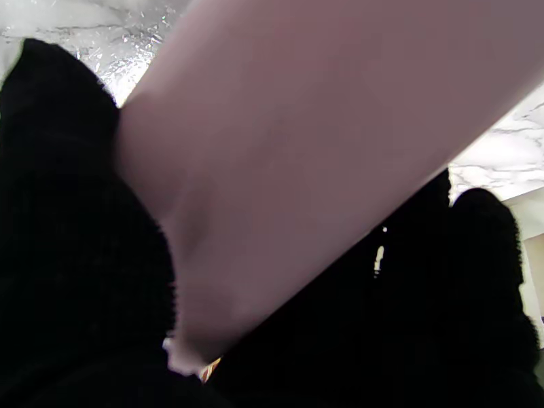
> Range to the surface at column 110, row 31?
23 cm
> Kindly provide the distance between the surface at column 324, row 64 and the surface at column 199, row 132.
3 cm
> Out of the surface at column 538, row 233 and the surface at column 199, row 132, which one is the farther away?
The surface at column 538, row 233
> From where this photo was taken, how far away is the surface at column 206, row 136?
8 cm
